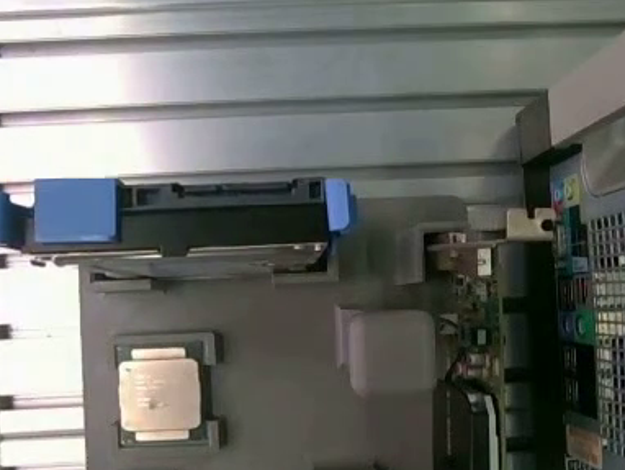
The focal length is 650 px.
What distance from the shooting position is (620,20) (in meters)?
0.39

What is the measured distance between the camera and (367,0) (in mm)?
385

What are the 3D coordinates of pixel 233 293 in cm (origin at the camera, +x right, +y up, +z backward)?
(-4.4, -3.3, -35.4)

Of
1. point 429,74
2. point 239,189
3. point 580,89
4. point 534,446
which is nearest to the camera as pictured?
point 239,189

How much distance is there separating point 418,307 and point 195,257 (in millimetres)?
171

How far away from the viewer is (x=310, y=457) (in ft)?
1.14

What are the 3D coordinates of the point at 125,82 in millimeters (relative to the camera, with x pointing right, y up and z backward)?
(-107, 86, -372)

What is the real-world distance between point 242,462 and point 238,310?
84 mm

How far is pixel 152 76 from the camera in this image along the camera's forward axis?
0.37 meters

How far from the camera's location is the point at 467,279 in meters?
0.31

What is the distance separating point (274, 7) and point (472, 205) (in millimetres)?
161

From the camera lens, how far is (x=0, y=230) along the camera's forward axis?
0.20 m

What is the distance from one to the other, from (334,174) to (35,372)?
0.20 metres

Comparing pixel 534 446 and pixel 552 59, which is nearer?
pixel 534 446

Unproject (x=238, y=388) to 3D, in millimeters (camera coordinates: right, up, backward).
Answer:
(-41, -85, -349)

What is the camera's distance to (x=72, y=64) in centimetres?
37.2

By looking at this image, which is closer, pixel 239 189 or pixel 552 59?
pixel 239 189

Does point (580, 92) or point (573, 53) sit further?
point (573, 53)

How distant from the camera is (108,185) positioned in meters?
0.21

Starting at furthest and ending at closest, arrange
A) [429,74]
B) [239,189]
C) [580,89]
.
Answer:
[429,74] > [580,89] > [239,189]

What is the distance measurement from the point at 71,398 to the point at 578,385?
0.903 ft

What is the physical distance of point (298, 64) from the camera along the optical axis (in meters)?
0.38

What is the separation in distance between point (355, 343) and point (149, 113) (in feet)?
0.70
